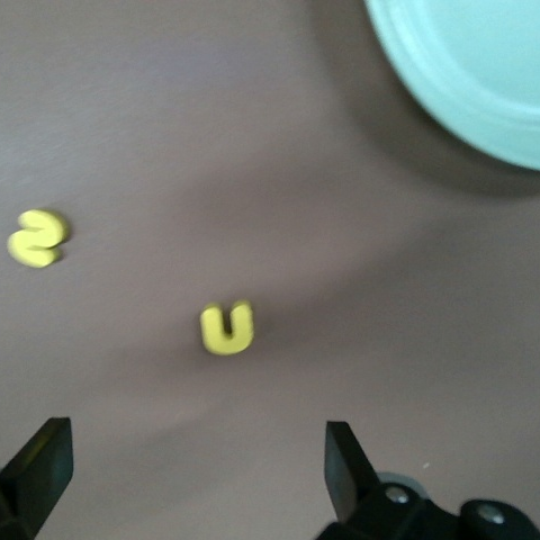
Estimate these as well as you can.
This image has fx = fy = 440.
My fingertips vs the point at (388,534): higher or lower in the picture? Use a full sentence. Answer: In the picture, the fingertips appear higher than the point at (388,534).
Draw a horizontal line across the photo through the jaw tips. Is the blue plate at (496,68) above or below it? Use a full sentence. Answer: The blue plate at (496,68) appears above the jaw tips in the photo.
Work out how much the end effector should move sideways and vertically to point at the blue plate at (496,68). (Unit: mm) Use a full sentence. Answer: You point straight at the blue plate after moving 125 millimeters to the right and 144 millimeters up.
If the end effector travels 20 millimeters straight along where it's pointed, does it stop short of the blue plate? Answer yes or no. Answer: yes
